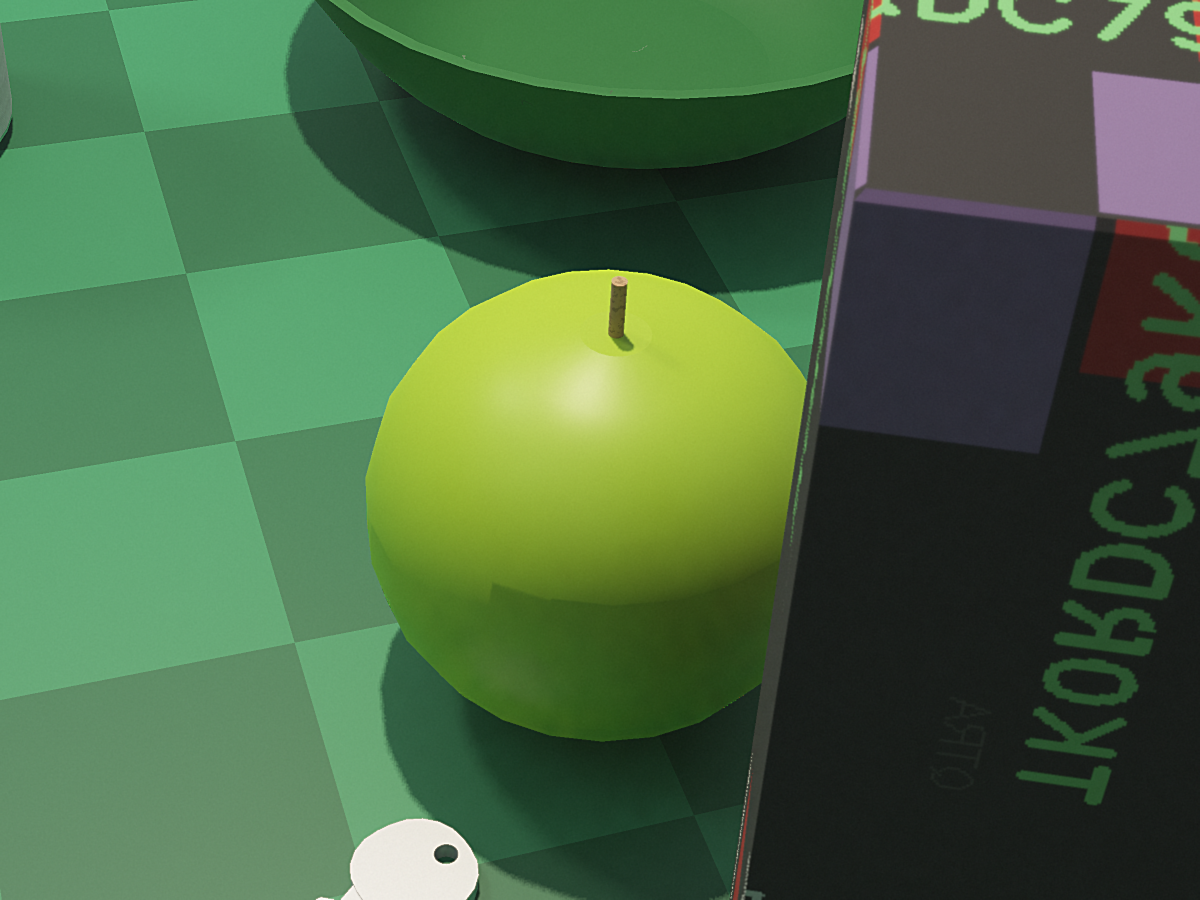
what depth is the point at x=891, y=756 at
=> Depth: 21.8 centimetres.
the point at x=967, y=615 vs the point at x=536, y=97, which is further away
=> The point at x=536, y=97 is further away.
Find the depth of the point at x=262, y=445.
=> Roughly 42.1 centimetres from the viewpoint.
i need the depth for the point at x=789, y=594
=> Somewhere near 21.6 centimetres.
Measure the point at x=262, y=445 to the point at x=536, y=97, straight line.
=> I get 9.0 centimetres.
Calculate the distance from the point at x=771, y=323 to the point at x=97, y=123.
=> About 16.5 centimetres, straight-line.
